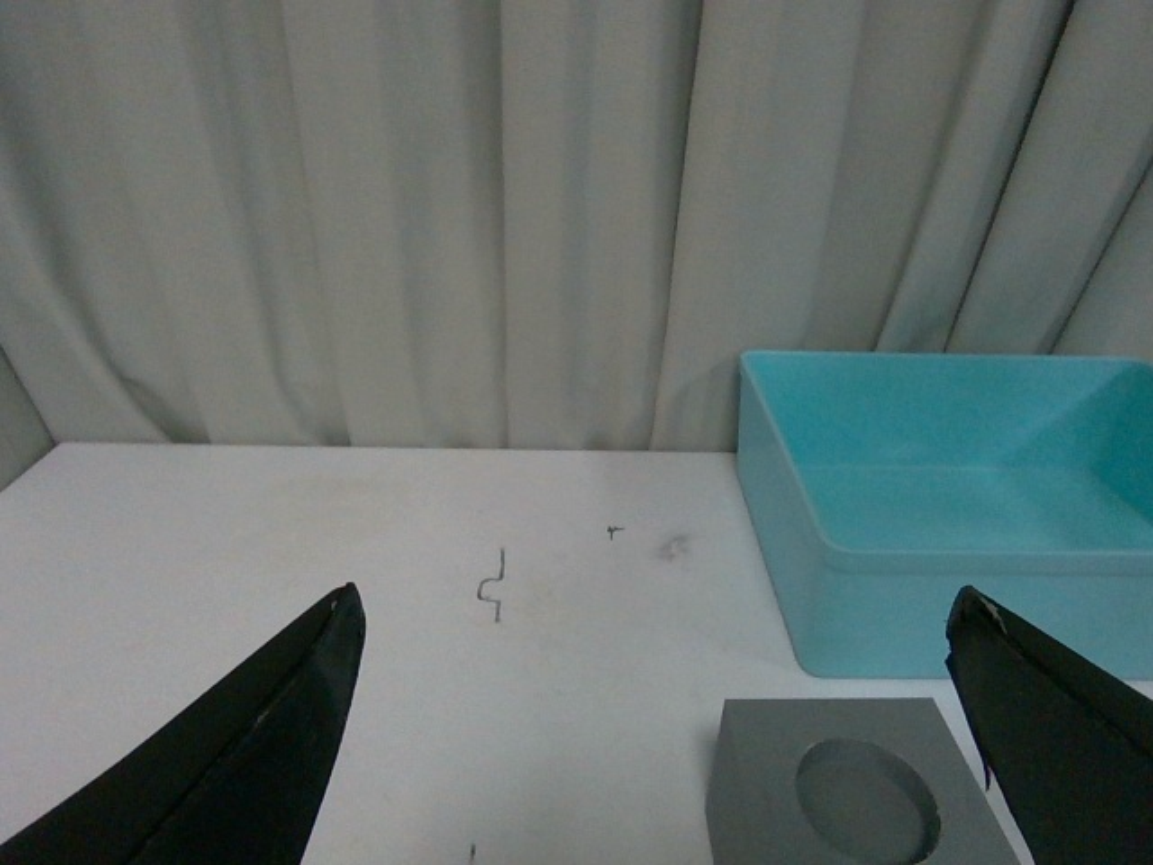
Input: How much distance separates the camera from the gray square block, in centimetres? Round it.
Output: Approximately 27 centimeters.
